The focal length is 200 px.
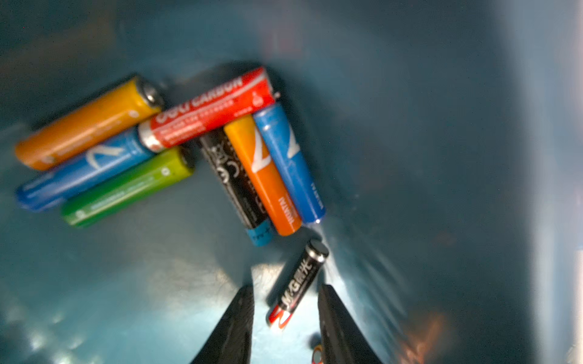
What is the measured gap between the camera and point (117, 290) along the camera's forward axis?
0.088 metres

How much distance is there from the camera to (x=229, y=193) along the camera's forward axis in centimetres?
7.1

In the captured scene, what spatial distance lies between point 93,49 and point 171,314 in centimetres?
10.1

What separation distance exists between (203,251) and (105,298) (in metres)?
0.048

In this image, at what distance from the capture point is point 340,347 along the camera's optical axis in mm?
62

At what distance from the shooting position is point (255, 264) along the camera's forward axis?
0.091 meters

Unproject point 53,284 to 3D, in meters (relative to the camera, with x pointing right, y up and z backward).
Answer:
(-0.098, -0.041, -0.085)

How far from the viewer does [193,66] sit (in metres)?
0.069

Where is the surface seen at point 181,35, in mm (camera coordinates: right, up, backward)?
(-35, 44, -66)

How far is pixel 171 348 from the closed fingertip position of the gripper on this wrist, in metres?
0.064

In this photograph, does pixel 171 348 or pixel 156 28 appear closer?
pixel 156 28

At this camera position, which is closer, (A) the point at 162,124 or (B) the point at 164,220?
(A) the point at 162,124

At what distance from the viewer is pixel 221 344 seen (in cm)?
6.2

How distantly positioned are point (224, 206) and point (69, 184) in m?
0.048

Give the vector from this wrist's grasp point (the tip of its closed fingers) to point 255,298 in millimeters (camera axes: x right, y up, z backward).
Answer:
(-16, -2, -1)

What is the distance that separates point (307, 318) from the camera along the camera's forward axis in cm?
10.3

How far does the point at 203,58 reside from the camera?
68 millimetres

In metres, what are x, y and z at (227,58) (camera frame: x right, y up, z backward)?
(-0.021, 0.038, -0.069)

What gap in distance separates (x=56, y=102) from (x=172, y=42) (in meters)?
0.042

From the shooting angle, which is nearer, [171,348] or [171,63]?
[171,63]

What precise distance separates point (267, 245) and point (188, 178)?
0.041 metres

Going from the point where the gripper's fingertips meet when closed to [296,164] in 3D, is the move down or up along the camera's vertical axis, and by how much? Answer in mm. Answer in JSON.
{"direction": "up", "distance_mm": 55}

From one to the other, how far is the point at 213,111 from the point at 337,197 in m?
0.057

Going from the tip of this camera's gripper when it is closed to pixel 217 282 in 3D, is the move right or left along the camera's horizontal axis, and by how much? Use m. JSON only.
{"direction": "left", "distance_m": 0.032}

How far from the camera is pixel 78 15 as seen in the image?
0.061 metres
